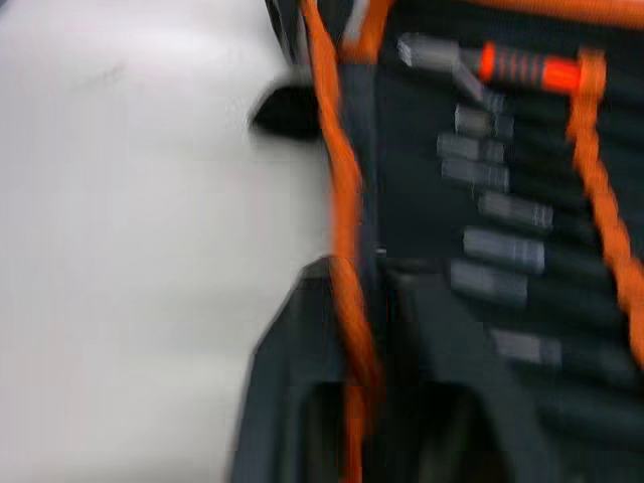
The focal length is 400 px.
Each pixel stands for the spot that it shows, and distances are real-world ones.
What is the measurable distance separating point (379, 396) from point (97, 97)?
12.9 cm

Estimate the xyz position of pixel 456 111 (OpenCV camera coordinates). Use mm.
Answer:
(56, -53, 164)

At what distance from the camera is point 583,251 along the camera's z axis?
145 mm

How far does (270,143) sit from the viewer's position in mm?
133

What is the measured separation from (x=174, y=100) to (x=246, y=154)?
0.03 metres

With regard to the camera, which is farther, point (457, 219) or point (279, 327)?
point (457, 219)

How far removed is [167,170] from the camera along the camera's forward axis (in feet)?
0.40

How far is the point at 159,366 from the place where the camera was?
0.09m

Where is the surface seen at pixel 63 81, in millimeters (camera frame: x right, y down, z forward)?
(-87, -53, 131)

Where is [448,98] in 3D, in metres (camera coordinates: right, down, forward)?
(0.053, -0.060, 0.166)

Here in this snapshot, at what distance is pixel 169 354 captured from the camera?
94 mm

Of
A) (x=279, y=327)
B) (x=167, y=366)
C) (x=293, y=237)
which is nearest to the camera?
(x=279, y=327)

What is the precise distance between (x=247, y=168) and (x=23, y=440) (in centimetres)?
8.8

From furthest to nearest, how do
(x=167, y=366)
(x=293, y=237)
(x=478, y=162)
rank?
(x=478, y=162) > (x=293, y=237) > (x=167, y=366)

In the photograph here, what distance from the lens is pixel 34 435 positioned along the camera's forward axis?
0.265ft

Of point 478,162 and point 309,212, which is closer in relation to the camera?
point 309,212

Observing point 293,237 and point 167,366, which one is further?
point 293,237

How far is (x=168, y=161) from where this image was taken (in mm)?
123

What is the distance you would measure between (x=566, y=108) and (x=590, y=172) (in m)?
0.03

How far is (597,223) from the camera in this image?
0.15m

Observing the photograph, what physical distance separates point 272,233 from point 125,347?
0.157 feet

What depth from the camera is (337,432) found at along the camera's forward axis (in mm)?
62
